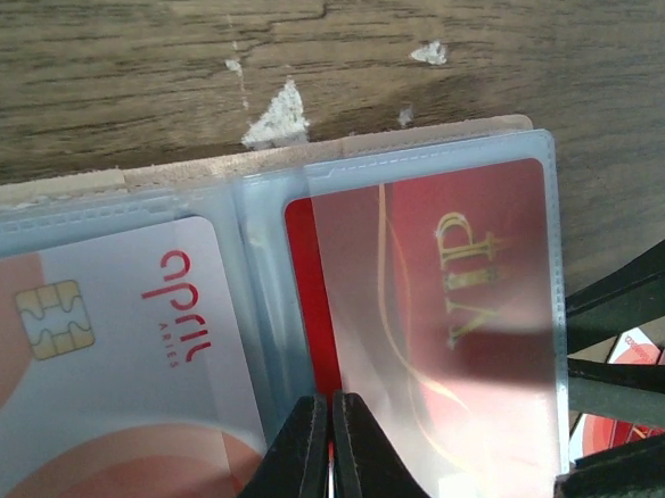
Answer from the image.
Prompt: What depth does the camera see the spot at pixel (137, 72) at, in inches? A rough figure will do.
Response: 3 inches, roughly.

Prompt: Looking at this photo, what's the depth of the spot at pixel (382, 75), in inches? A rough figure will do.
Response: 4 inches.

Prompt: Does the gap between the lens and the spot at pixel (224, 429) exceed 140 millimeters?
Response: no

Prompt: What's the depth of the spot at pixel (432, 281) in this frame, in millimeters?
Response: 93 millimeters or so.

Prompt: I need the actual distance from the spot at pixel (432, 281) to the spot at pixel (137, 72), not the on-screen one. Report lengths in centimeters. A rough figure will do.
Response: They're about 7 centimeters apart.

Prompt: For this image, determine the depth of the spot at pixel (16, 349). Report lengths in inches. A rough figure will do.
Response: Close to 3 inches.

